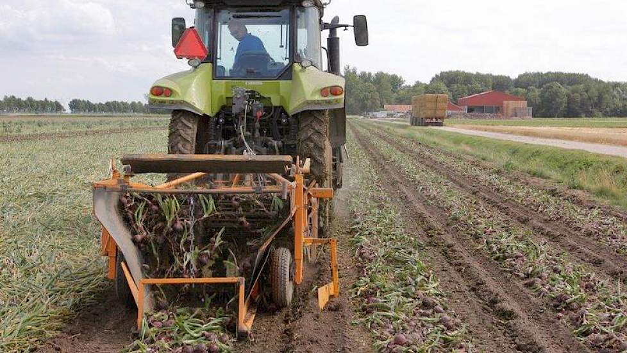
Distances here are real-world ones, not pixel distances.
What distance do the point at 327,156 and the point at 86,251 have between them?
9.03 ft

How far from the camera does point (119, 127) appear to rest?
44.6 meters

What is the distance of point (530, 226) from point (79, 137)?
25362mm

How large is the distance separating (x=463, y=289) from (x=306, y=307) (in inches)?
63.3

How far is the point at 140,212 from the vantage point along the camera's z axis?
15.1 ft

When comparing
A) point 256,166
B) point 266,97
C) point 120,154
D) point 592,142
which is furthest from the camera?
point 592,142

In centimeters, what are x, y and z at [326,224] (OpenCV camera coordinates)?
(15, 54, 655)

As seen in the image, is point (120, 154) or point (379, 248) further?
point (120, 154)

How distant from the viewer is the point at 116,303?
196 inches

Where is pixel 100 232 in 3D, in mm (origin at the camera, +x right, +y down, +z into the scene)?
(-2650, 691, 7348)

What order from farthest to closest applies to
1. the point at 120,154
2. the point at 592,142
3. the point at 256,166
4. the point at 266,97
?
the point at 592,142 → the point at 120,154 → the point at 266,97 → the point at 256,166

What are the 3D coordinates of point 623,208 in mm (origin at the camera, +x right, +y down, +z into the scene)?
(5194, 532, 9875)

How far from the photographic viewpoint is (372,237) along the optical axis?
297 inches

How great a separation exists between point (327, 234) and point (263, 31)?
103 inches

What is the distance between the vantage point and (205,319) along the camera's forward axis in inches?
170

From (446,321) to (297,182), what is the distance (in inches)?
62.1

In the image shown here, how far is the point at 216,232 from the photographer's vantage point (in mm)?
4891

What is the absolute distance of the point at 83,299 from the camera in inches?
195

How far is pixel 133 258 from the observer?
447 cm

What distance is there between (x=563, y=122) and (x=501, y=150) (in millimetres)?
37552

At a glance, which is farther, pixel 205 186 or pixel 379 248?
pixel 379 248

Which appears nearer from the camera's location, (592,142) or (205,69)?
(205,69)

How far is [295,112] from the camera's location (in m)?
6.20
